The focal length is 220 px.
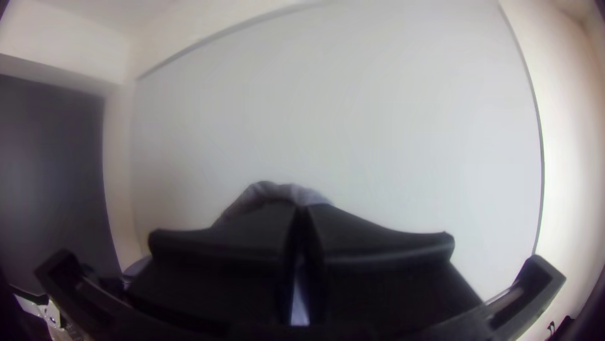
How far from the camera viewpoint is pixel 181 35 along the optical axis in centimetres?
85.0

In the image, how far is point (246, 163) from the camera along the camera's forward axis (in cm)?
68.0

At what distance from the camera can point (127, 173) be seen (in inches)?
36.99

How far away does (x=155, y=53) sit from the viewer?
922mm

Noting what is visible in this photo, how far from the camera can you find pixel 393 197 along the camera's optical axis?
21.37 inches

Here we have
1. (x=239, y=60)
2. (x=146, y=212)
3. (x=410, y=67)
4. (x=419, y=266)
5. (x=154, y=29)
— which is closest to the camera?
(x=419, y=266)

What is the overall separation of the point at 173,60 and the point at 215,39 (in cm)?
27.8

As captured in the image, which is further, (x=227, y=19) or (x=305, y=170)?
(x=227, y=19)

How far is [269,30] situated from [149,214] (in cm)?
101.0

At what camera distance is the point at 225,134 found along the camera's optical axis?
716 mm

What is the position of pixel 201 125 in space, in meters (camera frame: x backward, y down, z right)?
(-0.755, -0.071, -0.381)

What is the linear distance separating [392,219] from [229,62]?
75.9cm

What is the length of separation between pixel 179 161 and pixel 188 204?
6.98 inches

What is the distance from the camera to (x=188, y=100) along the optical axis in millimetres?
793

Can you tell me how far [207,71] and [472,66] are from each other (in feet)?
3.125

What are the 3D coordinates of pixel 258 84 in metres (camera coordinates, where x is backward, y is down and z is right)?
(-0.690, -0.201, -0.149)

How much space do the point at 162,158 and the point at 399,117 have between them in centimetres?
94.0

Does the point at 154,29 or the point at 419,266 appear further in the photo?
the point at 154,29

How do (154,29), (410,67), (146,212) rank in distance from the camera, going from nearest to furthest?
(410,67) → (146,212) → (154,29)

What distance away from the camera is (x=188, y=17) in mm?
852

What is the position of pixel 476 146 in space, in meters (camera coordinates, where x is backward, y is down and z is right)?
(-0.476, 0.004, 0.500)

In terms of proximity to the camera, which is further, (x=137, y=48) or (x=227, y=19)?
(x=137, y=48)

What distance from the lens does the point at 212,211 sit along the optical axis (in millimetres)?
711
